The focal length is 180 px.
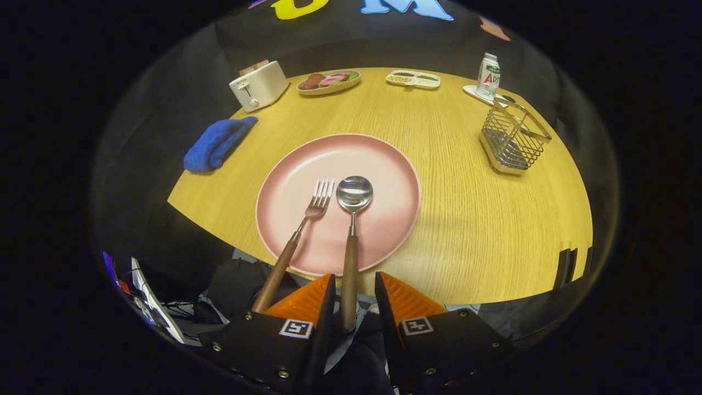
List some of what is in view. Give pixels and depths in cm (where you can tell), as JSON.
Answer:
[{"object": "spoon", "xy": [354, 193], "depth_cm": 21.9}, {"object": "can", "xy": [487, 75]}, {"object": "blue cloth", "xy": [218, 144], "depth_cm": 30.1}, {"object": "wire cutlery holder", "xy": [514, 144]}, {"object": "divided snack tray", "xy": [412, 78], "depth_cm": 39.0}, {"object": "fork", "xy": [317, 204], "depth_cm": 22.7}]

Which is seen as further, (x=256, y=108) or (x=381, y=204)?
(x=256, y=108)

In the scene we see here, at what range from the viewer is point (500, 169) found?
7.71 inches

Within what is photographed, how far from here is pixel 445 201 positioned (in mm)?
206

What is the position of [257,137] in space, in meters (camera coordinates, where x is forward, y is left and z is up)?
(0.361, 0.236, 0.185)

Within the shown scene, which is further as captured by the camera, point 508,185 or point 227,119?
point 227,119

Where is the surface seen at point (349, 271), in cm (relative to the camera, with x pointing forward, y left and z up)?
(15.0, 0.5, -6.8)

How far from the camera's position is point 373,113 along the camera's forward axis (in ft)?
1.062

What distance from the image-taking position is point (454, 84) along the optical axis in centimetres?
38.2

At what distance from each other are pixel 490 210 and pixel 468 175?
0.217ft

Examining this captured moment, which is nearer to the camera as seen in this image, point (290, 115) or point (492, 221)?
point (492, 221)

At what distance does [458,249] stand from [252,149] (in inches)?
17.16

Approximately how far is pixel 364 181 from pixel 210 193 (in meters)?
0.338

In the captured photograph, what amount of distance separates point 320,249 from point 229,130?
382mm

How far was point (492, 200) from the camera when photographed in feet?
0.625

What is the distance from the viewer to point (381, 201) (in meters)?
0.216

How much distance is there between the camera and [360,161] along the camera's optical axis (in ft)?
0.818

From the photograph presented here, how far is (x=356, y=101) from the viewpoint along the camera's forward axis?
0.364m
